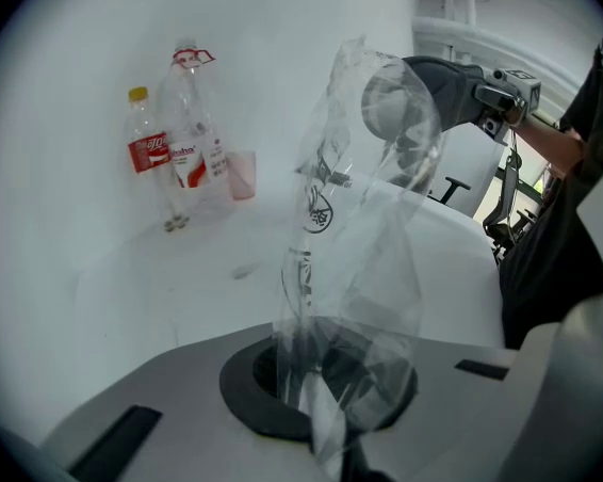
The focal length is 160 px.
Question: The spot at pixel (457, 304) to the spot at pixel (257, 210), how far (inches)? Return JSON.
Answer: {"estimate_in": 14.7}

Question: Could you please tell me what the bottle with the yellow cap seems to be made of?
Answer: Clear plastic.

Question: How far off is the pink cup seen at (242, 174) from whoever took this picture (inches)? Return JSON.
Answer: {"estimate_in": 13.0}

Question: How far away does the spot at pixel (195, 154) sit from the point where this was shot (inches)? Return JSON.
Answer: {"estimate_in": 8.1}

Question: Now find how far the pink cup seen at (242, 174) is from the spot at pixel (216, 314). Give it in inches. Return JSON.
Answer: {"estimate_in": 11.2}

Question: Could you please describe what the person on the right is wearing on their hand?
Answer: They are wearing a dark glove, with a device strapped near the wrist.

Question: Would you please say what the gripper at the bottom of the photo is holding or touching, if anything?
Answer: It appears to be touching or holding the lower end of a clear plastic bag with dark printing on it.

